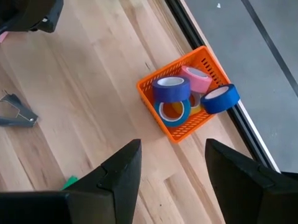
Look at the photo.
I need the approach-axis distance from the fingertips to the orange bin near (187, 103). 21.9 cm
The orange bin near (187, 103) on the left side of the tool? No
